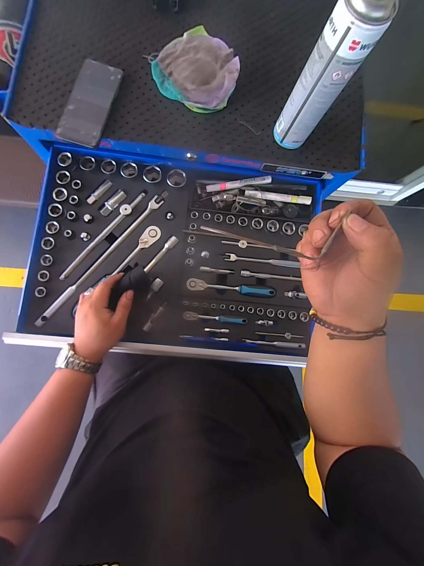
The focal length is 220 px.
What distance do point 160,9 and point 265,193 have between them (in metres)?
0.41

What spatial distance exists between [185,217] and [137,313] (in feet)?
0.75

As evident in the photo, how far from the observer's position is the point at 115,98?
0.41 meters

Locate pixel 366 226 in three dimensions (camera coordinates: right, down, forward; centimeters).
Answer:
(12.7, -4.7, 19.5)

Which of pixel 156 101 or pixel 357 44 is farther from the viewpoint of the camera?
pixel 156 101

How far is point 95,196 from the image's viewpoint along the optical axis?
0.46 meters

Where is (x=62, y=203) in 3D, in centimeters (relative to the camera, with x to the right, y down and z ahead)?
(-30.4, -15.9, 43.6)

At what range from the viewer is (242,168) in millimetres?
473

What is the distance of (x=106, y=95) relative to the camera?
40.1 cm

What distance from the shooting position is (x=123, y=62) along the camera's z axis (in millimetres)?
419

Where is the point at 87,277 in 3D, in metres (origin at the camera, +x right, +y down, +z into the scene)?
(-0.259, -0.010, 0.449)

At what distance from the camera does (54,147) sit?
441 mm

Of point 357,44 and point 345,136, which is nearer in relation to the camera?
point 357,44

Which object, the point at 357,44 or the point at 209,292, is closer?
the point at 357,44

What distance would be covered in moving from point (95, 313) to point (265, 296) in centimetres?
33.0

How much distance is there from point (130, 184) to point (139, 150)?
0.249ft

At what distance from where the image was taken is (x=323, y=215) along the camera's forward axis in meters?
0.22

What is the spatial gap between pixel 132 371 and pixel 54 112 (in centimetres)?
51.2

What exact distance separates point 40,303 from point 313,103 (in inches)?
23.15

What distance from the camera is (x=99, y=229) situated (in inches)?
18.08

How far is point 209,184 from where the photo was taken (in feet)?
1.62
